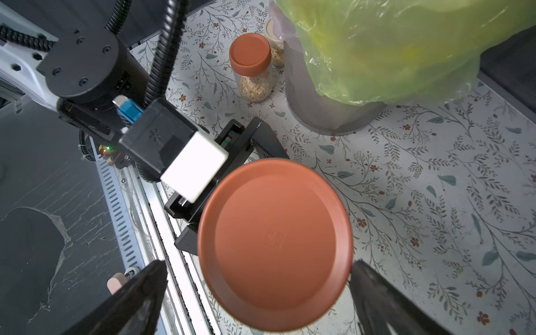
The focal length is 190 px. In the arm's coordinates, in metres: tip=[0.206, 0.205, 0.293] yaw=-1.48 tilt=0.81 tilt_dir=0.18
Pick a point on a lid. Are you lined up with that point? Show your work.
Lid: at (275, 243)
Going straight down, the gripper lands at: (261, 270)
Error right in the picture ≈ 0.007 m
Error up in the picture ≈ 0.012 m
Picture right, in the arm's axes = (cos(yaw), sin(yaw)) = (cos(-1.48), sin(-1.48)) = (0.091, -0.996)
Picture up, in the arm's axes = (-sin(yaw), cos(yaw)) = (0.996, 0.091)
Move = error right × picture right + error up × picture up = 0.007 × (0.091, -0.996) + 0.012 × (0.996, 0.091) = (0.013, -0.006) m
Target = tip + move = (0.206, 0.205) + (0.013, -0.006) = (0.219, 0.199) m
Length of the move = √(0.013² + (-0.006)²) = 0.014 m
Lined up (within 0.02 m)? 0.014 < 0.02, so yes
